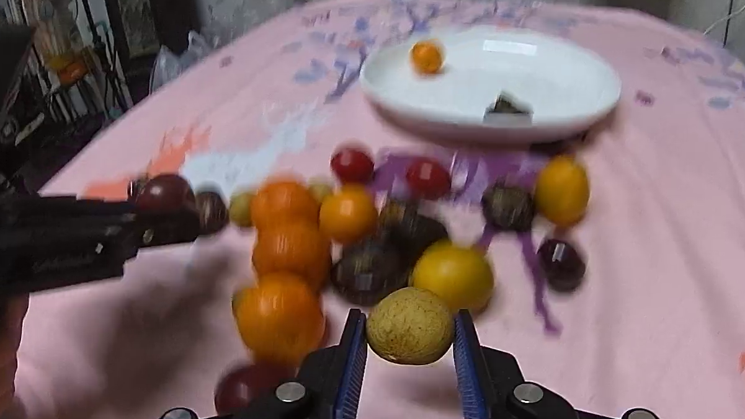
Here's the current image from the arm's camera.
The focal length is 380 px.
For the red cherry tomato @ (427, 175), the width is 2.9 cm.
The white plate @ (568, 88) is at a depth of 35.5 cm.
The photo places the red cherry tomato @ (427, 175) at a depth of 24.7 cm.
